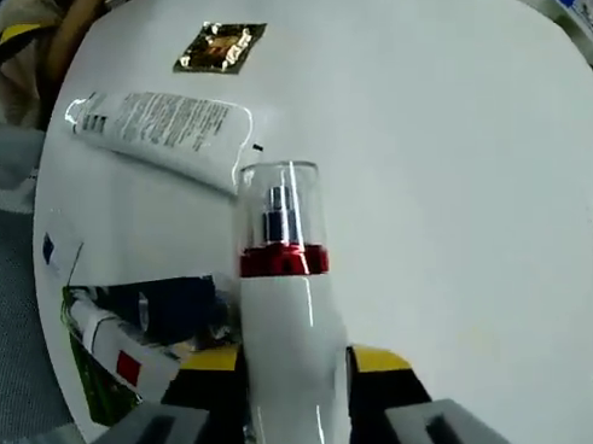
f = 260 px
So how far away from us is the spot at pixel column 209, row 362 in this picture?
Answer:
8.0 cm.
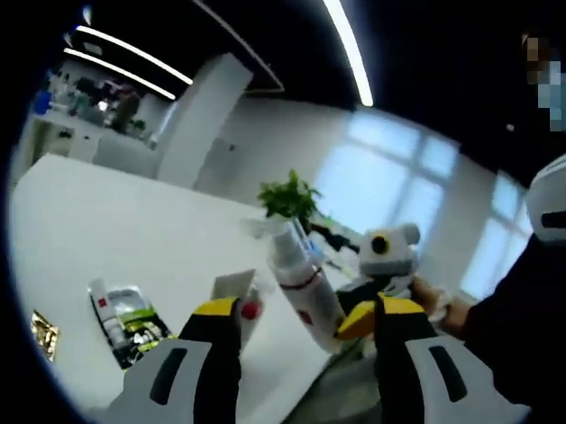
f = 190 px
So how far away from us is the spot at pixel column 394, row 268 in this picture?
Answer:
20.0 cm.
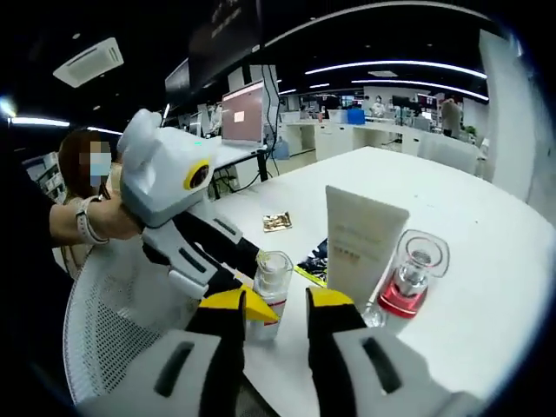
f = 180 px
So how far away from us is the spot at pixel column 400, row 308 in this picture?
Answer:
8.8 cm.
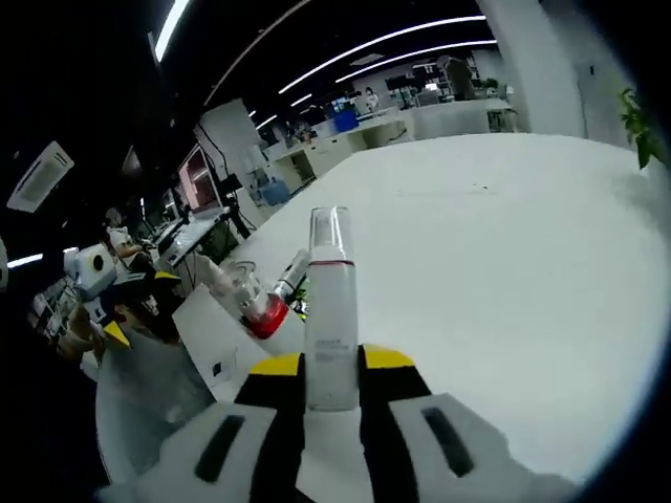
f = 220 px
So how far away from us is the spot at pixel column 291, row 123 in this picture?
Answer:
485.0 cm.
